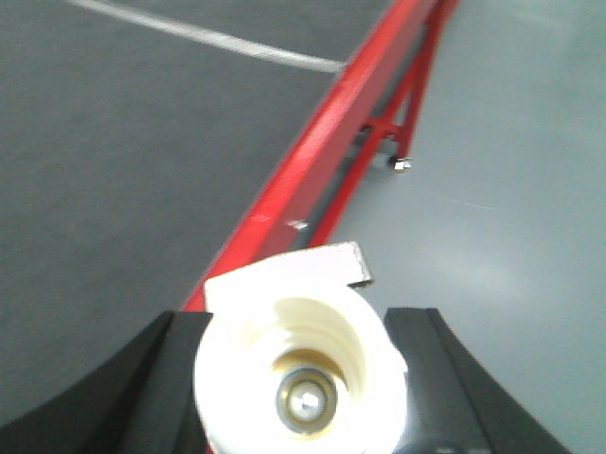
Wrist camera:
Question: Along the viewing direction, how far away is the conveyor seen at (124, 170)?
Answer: 0.565 m

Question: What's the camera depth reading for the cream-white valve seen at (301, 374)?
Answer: 0.109 m

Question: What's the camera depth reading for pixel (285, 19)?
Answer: 0.775 m

